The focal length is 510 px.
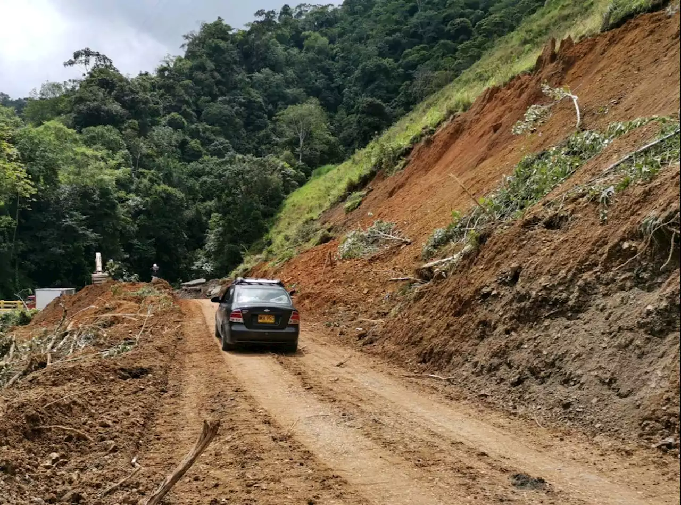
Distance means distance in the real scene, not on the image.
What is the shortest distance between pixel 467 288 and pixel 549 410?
3158 mm

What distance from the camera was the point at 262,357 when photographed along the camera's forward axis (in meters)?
9.94

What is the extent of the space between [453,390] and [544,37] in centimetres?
2341

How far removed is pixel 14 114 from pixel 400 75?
37.2 m

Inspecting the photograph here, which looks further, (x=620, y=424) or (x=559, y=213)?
(x=559, y=213)

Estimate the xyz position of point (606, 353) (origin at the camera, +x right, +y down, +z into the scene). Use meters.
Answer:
(2.93, 1.11, 5.64)

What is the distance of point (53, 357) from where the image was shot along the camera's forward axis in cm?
933

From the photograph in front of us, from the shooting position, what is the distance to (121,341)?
10.2 m

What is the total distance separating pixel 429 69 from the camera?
50000mm

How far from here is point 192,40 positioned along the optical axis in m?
70.1

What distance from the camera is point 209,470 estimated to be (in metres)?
4.39

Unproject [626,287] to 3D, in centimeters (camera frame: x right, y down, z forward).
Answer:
(331, 41, 593)

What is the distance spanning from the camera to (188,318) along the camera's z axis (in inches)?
617

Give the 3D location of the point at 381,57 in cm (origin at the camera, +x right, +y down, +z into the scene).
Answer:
(505, -2391, 6275)

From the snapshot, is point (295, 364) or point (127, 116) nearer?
point (295, 364)

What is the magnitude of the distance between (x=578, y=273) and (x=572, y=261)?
28 centimetres

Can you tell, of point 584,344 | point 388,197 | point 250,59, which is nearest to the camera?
point 584,344

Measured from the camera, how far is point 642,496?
3.91 metres

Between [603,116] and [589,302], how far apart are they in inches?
298

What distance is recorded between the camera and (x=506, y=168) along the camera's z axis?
14695 mm

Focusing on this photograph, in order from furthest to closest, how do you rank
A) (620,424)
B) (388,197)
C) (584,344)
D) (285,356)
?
(388,197) > (285,356) > (584,344) > (620,424)

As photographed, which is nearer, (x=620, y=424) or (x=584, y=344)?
(x=620, y=424)

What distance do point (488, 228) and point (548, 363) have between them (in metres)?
3.87
